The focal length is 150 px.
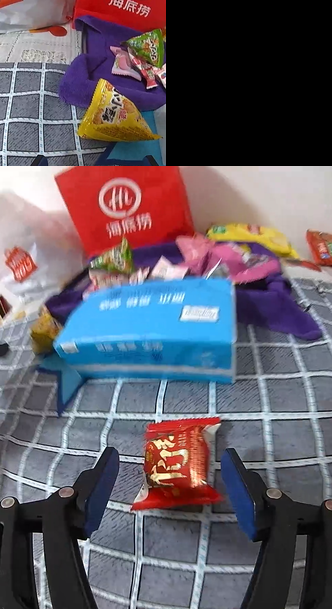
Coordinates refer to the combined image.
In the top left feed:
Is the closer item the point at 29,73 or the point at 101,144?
the point at 101,144

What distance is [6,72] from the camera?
0.636 ft

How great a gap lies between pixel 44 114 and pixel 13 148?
0.055 meters

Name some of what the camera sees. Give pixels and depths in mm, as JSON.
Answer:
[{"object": "yellow chip bag", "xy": [114, 119], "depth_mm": 147}, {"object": "purple towel", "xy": [95, 71], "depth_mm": 239}]

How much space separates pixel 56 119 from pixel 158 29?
22.5 cm

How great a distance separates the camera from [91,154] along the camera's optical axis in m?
0.154

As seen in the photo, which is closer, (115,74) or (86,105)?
(86,105)

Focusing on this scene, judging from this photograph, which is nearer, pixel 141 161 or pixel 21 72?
pixel 141 161

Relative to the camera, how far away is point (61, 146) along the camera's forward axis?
6.06 inches

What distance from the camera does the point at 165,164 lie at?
0.516 feet

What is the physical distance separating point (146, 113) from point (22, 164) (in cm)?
18.5

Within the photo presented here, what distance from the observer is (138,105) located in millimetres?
186

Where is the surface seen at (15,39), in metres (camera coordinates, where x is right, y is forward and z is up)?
(-0.133, 0.270, 0.094)

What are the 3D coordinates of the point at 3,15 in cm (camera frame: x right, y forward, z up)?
(-15.4, 24.3, 14.2)

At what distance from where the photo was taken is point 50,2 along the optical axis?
268mm

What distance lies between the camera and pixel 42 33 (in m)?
0.295

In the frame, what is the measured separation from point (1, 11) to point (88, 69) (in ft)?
0.687

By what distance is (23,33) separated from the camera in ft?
0.934
